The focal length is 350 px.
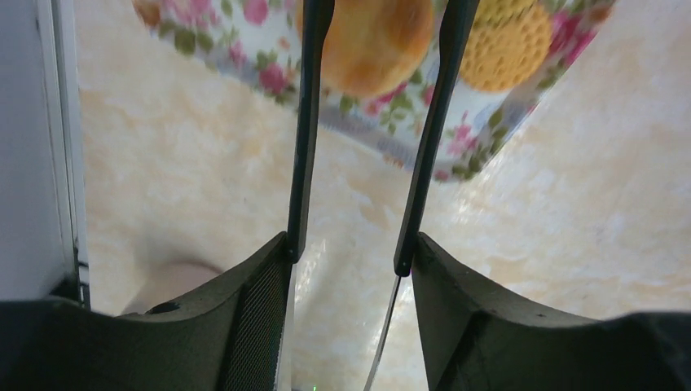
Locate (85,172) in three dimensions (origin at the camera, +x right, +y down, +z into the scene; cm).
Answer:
(-19.6, -1.7, 25.6)

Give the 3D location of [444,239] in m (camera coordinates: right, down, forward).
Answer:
(0.069, 0.032, 0.260)

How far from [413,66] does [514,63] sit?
0.056 m

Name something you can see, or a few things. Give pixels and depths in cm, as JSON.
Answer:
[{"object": "floral mat", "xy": [391, 138], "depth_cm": 21.7}, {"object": "orange tart", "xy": [371, 41], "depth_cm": 15.6}]

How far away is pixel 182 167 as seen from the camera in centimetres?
24.6

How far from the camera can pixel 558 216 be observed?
241 mm

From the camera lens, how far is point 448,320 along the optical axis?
0.301ft

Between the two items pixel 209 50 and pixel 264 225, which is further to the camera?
pixel 264 225

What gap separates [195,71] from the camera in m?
0.210

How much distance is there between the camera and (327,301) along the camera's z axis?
1.002 ft

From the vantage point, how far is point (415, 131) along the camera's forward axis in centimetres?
21.5

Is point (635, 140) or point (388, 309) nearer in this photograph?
point (635, 140)

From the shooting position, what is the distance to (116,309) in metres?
0.336

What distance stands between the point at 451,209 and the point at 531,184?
54 mm

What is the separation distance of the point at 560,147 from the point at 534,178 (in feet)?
0.081

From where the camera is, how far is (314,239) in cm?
27.0

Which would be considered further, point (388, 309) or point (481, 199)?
point (388, 309)

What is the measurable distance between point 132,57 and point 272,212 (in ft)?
0.428
